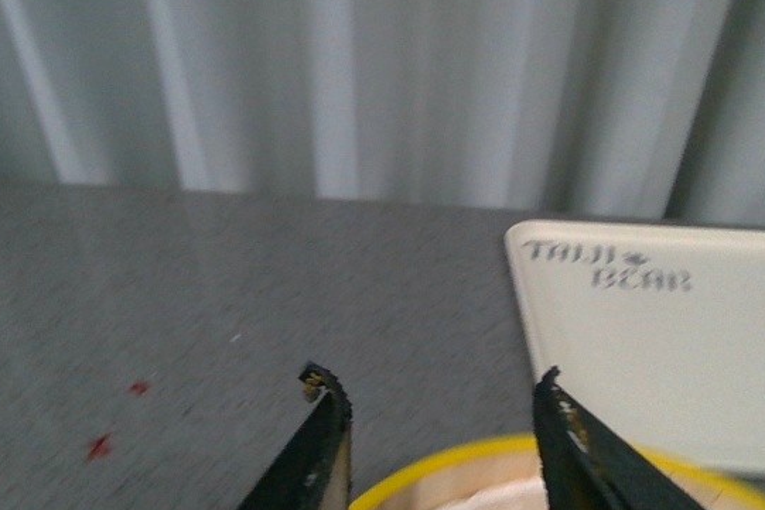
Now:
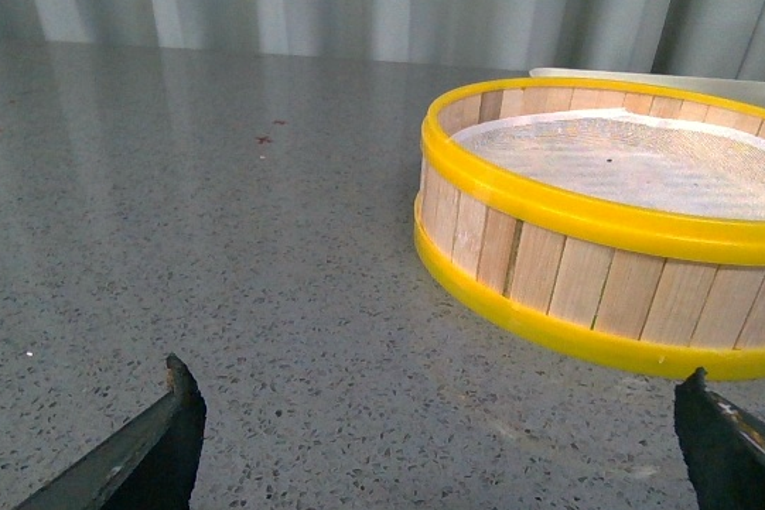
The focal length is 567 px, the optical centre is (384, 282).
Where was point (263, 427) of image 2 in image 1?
out of view
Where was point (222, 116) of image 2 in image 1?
[66, 363]
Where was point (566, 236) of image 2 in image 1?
out of view
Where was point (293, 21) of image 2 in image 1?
[214, 153]
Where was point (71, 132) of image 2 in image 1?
out of view
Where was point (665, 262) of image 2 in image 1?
out of view
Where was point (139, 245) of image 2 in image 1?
out of view
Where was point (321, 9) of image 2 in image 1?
[250, 135]
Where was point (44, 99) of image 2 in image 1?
out of view
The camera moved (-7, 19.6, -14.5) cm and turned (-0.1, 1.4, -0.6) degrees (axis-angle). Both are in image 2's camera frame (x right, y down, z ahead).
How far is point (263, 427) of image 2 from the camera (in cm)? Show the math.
Same point in image 1: out of view, so can't triangulate
Depth by eye ≈ 19.2 cm
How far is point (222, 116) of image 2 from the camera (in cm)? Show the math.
Same point in image 1: (66, 363)
Lens distortion: small
Without the rotation = (66, 363) rotated by (0.1, -1.4, 0.6) degrees = (47, 360)
Disparity in y = 360 - 116 = 244 px
Pixels from centre = 360 - 282 = 78 px
Depth = (focal length · move down - pixels from centre · move ahead) / disparity = (567 · 19.6 - 78 · (-14.5)) / 244 = (11113.2 - (-1131)) / 244 = 12244.2 / 244 = 50.2 cm
